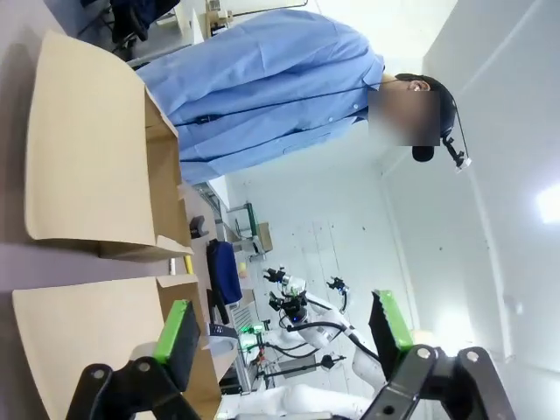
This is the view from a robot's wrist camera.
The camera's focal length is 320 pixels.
From where the camera stands, is point (252, 367) or point (76, 272) closer?
=> point (76, 272)
How far away from the viewer does point (334, 188) sit? Use m. Number only.
=> 3.68
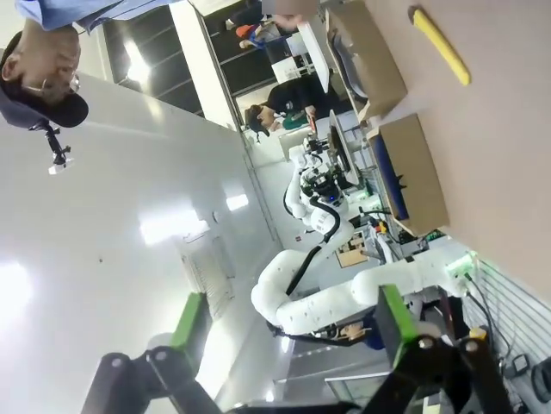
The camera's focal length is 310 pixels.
From where the camera stands, is point (47, 291) or point (72, 136) closer?
=> point (47, 291)
How far away from the viewer does point (482, 289) sit? Use m. Number only.
=> 0.74
